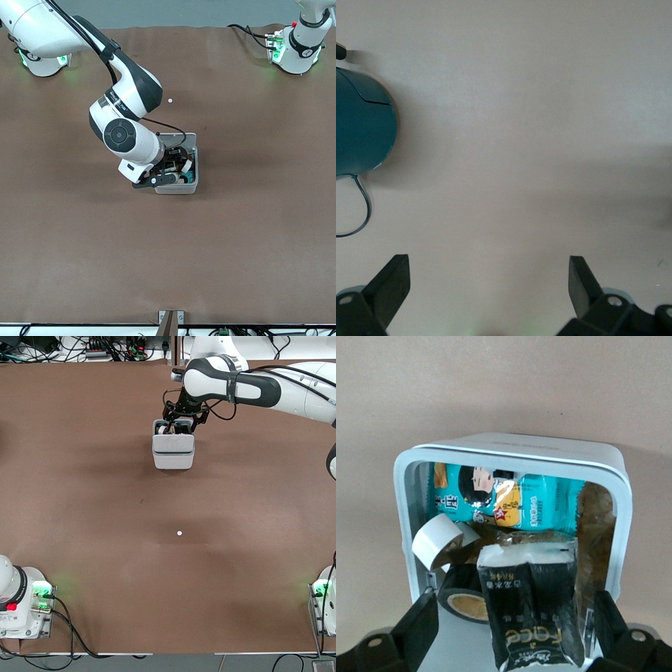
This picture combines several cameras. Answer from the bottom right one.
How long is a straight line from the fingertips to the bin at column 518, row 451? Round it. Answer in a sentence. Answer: Right now, the bin at column 518, row 451 is 9 cm from the gripper tips.
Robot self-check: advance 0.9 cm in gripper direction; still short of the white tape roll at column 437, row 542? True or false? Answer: true
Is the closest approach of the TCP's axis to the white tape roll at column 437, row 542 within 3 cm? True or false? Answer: false
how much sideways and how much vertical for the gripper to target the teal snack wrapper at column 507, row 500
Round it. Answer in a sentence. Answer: Depth aside, aligning with the teal snack wrapper at column 507, row 500 needs a move of 1 cm left and 5 cm up.
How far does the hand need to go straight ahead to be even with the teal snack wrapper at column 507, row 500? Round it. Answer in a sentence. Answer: The approach-axis offset between the TCP and the teal snack wrapper at column 507, row 500 is 3 cm.
